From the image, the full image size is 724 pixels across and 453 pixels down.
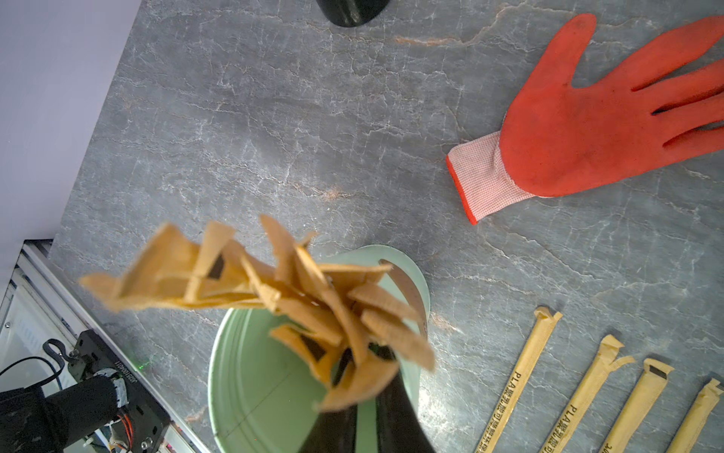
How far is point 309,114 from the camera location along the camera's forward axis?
0.293 meters

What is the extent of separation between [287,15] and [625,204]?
15.32 inches

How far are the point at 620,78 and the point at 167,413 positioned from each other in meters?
0.610

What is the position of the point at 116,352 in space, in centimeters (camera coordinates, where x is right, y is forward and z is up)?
(-36.7, 37.6, -18.3)

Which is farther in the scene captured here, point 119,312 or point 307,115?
point 119,312

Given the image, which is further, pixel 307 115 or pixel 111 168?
pixel 111 168

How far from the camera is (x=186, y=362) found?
335 mm

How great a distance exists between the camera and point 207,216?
0.332 metres

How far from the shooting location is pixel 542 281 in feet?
0.732

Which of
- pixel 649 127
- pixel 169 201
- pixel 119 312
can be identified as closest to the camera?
pixel 649 127

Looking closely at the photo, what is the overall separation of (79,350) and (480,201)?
0.592 meters

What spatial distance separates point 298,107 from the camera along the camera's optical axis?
0.977ft

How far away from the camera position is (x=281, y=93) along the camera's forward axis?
30.5 cm

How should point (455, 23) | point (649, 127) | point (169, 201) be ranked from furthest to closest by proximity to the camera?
point (169, 201), point (455, 23), point (649, 127)

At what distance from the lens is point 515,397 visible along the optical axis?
8.78 inches

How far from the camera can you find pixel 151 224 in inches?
14.21

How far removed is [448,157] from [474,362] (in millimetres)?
180

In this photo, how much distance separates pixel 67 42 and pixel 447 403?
69.1cm

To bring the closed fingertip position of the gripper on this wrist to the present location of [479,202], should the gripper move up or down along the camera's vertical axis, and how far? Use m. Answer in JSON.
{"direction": "up", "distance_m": 0.066}

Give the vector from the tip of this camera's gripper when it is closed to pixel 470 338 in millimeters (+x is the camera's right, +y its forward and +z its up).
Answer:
(99, 143, -53)

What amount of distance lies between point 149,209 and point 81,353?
0.769 ft

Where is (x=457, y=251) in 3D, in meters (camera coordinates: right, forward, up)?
(0.090, 0.243, -0.028)

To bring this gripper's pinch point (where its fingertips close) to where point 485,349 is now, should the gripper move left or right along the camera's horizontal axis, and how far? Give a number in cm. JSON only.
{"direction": "right", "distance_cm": 11.2}

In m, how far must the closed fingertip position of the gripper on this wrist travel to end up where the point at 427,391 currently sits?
0.195

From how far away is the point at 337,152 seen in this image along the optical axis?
0.282 metres

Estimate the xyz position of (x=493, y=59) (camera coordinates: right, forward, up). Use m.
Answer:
(0.123, 0.239, 0.142)

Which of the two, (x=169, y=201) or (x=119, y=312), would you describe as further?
(x=119, y=312)
